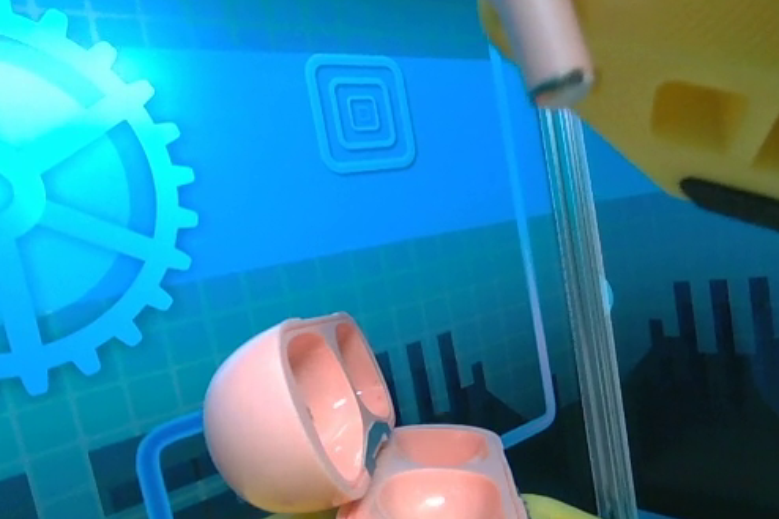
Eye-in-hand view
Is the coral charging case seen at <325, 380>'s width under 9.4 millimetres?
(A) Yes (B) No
(B) No
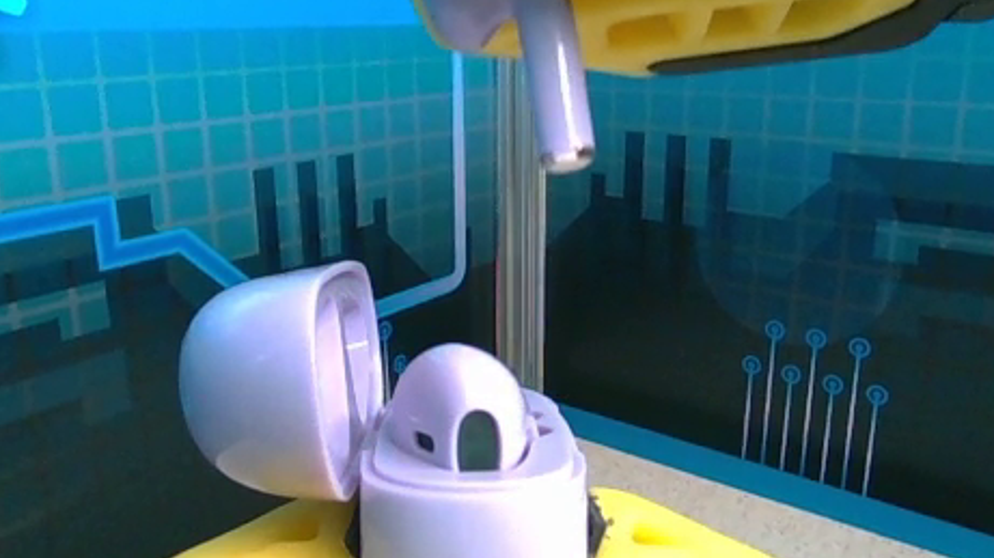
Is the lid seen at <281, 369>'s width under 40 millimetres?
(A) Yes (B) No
(A) Yes
